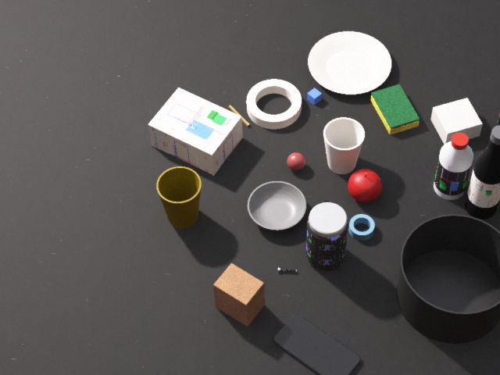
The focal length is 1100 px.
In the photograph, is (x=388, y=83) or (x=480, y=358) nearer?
(x=480, y=358)

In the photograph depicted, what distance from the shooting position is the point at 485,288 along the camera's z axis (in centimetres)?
199.0

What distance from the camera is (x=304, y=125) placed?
7.280 ft

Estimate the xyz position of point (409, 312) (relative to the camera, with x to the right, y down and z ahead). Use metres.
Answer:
(0.280, 0.220, 1.929)

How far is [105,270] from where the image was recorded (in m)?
2.035

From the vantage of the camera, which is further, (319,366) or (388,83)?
(388,83)

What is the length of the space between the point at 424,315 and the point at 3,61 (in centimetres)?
105.6

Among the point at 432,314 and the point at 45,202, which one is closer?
the point at 432,314

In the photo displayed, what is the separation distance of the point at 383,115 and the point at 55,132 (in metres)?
0.662

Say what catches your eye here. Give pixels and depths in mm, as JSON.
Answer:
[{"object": "jar", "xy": [326, 236], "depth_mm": 1925}, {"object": "cup", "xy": [180, 190], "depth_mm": 2084}]

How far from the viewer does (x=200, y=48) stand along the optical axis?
2343 millimetres

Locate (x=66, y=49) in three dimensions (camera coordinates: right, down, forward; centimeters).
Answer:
(-39.1, -29.5, 235.1)

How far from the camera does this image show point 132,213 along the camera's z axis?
2.106 m

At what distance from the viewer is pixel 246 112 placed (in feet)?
7.355

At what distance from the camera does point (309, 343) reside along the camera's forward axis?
1.931m

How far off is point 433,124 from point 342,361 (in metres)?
0.562

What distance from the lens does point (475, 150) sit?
217.3 cm

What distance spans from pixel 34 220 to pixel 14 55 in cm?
43.0
